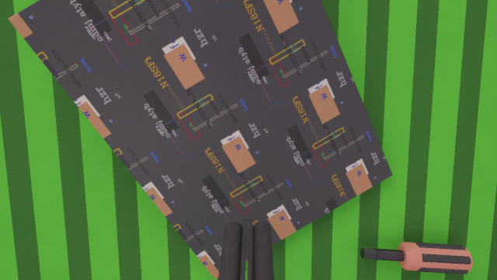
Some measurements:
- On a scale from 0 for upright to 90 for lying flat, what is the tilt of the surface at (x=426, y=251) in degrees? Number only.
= 36
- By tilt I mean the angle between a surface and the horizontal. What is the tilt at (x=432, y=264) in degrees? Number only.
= 9
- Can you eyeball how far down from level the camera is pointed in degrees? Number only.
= 82
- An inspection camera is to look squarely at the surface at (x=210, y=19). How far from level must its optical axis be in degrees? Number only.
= 78
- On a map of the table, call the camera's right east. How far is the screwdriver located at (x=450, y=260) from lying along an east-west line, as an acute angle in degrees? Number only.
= 5
